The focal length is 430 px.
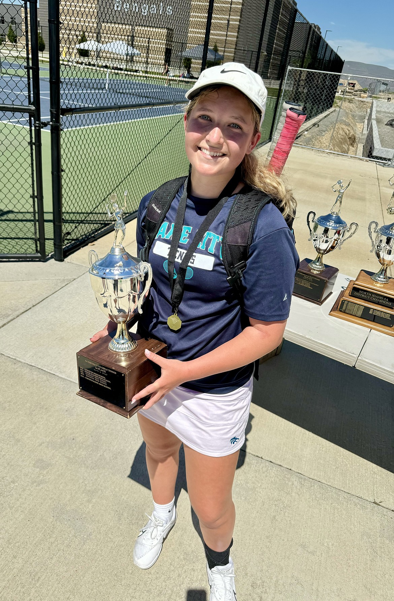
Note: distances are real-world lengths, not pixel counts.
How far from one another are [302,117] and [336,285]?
1.20 meters

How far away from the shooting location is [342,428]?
309 centimetres

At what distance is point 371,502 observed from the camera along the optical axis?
8.30ft

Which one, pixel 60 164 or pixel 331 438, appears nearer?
pixel 331 438

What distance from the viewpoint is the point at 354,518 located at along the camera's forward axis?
2416mm

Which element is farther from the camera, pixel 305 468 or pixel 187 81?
pixel 187 81

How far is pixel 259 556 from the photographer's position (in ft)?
7.08

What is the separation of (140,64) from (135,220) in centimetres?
484

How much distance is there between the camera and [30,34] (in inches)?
150

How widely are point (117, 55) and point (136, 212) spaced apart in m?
3.85

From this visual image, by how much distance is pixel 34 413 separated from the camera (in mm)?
2846

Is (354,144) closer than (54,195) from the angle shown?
No

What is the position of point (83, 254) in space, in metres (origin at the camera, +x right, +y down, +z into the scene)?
(-1.37, -0.55, 5.17)

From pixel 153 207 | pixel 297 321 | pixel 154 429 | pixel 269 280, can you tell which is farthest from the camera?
pixel 297 321

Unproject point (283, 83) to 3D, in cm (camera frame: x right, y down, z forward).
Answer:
(271, -678, 1340)

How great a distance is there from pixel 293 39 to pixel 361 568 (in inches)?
618

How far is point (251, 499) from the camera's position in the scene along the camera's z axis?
2473mm

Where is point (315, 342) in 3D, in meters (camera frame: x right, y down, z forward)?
(0.68, 0.24, 2.46)

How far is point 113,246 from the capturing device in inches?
62.2

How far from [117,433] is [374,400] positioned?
2.06 metres

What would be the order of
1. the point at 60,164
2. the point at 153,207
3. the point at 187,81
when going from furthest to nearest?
the point at 187,81
the point at 60,164
the point at 153,207

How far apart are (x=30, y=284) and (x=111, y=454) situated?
2.37 m

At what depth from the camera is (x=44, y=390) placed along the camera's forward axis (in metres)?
3.05
